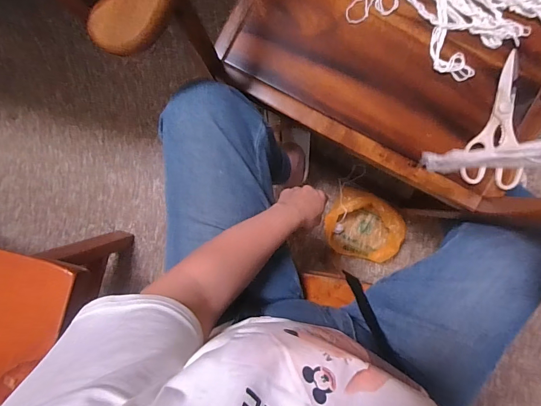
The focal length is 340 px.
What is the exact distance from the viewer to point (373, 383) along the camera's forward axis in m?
0.242

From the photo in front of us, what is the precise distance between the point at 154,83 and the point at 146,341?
0.980 meters

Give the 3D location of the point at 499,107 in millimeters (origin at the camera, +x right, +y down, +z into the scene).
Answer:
(349, -147, 542)

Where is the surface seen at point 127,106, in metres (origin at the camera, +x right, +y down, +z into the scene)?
(-0.457, -0.308, 1.057)

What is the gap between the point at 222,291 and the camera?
1.187ft

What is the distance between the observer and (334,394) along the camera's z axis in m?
0.228

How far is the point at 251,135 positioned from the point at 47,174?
3.175 ft

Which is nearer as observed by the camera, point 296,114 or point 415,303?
point 415,303

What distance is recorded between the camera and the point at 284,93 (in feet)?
1.859

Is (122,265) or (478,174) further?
(122,265)

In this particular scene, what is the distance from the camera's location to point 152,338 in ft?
0.836

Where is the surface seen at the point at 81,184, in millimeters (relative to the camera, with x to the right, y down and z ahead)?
(-623, -60, 1094)

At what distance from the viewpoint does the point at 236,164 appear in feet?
1.498

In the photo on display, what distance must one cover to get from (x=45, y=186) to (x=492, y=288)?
4.092 ft

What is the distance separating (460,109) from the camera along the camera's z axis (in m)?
0.552

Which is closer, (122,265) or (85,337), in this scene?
(85,337)

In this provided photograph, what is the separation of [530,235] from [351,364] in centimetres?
40.5

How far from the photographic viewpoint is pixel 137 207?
107.2cm

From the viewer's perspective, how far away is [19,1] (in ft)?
3.409

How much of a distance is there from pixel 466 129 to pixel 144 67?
2.977 feet

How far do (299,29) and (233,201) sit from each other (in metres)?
0.319

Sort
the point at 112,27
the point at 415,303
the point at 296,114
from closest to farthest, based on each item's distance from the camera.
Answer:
1. the point at 112,27
2. the point at 415,303
3. the point at 296,114

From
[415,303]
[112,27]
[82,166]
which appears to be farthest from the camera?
[82,166]
